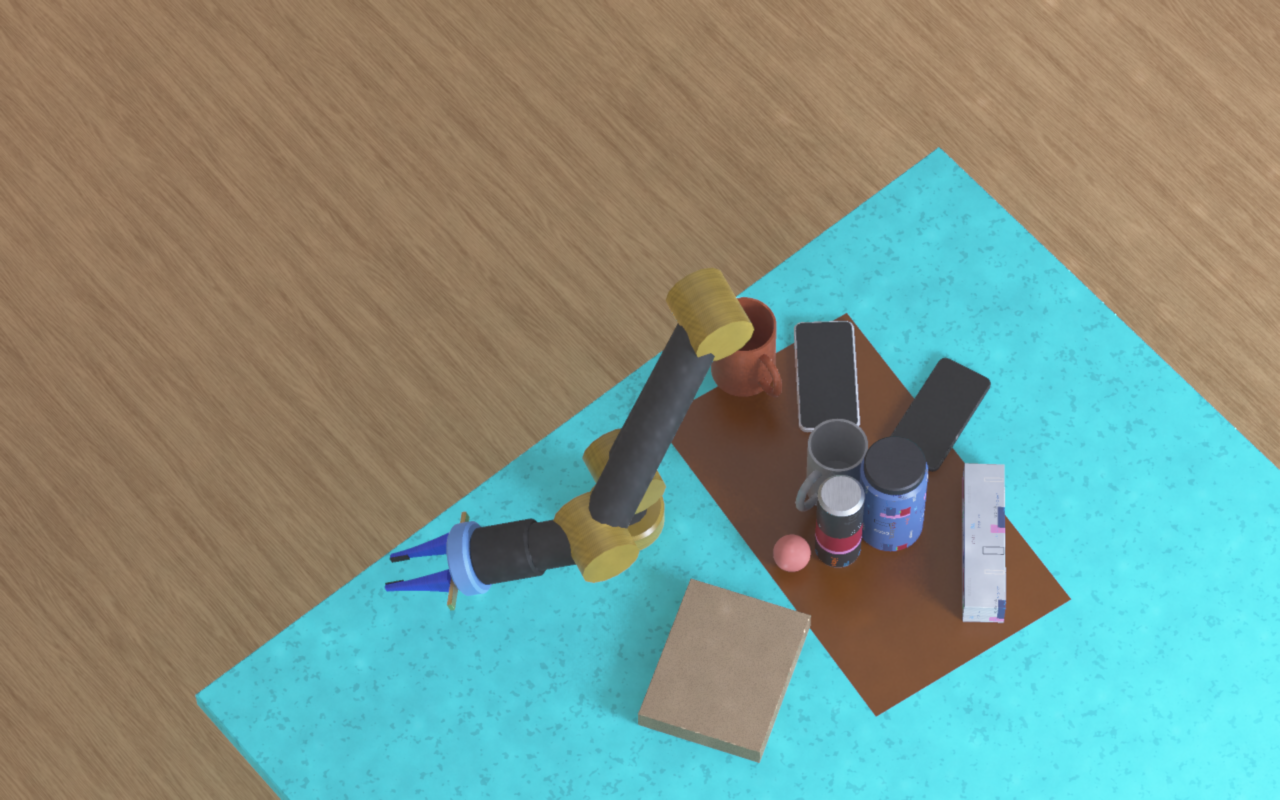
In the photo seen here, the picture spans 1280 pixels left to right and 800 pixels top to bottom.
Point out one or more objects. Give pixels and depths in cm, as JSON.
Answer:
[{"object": "mug", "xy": [831, 457], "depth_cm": 496.5}, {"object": "can", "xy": [839, 520], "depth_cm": 480.3}]

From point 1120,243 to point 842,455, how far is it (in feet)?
3.291

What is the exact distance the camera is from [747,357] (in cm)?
494.1

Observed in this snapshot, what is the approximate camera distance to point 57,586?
18.309ft

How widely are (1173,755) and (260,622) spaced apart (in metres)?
1.340

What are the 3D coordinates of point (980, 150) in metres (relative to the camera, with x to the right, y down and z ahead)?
(0.472, -0.346, 5.902)

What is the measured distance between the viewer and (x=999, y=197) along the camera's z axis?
19.238 ft

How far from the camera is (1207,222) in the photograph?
229.94 inches

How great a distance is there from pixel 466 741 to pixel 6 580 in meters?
1.019

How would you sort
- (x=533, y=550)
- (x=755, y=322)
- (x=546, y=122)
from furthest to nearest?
(x=546, y=122), (x=755, y=322), (x=533, y=550)

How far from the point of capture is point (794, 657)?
481.8 cm

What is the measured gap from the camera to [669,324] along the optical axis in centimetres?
576.8

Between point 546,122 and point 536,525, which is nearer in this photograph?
point 536,525

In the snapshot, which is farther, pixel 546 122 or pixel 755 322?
pixel 546 122

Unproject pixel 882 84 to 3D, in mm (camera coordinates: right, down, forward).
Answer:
(339, -441, 5958)

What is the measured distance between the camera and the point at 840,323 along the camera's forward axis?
5.059 metres

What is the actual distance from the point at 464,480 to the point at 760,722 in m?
0.983

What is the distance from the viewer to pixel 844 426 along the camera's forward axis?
4.898 metres
